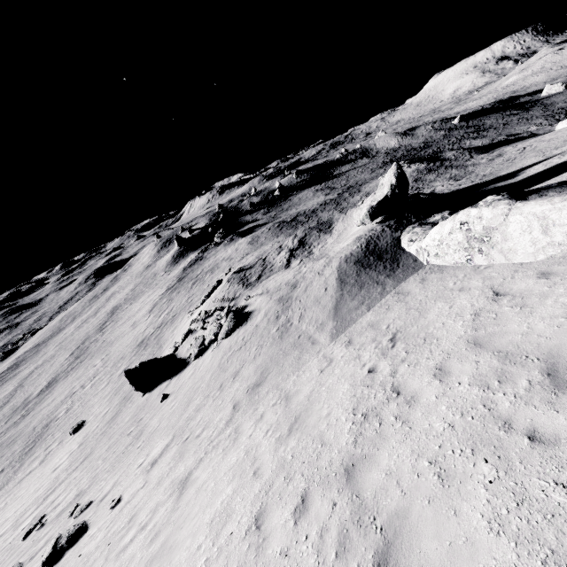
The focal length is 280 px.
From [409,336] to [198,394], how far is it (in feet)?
36.1

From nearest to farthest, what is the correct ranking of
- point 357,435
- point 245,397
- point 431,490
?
1. point 431,490
2. point 357,435
3. point 245,397

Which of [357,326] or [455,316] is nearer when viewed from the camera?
[455,316]

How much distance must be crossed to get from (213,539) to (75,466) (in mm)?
18094

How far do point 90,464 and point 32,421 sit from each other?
96.2 ft

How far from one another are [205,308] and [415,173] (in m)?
40.4

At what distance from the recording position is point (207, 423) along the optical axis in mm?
11609

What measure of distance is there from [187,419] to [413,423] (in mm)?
10700

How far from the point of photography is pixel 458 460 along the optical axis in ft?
14.9

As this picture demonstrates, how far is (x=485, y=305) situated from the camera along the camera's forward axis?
7836mm

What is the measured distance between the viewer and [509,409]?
4754mm

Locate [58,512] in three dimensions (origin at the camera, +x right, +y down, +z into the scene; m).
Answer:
(-10.66, 10.87, 13.45)

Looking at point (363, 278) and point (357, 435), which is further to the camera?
point (363, 278)

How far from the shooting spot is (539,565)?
3045 millimetres

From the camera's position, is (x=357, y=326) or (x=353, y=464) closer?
(x=353, y=464)

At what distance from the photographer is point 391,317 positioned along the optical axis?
10.4 meters

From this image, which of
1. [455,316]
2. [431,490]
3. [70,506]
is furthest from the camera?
[70,506]

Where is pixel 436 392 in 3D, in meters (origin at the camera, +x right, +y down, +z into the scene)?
(3.28, 2.33, 6.09)

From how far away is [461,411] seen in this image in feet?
17.4

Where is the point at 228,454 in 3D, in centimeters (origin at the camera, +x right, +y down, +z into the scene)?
(-174, 538, 889)

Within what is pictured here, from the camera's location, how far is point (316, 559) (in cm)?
452

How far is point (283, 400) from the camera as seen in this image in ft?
32.3

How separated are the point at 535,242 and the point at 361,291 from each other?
251 inches
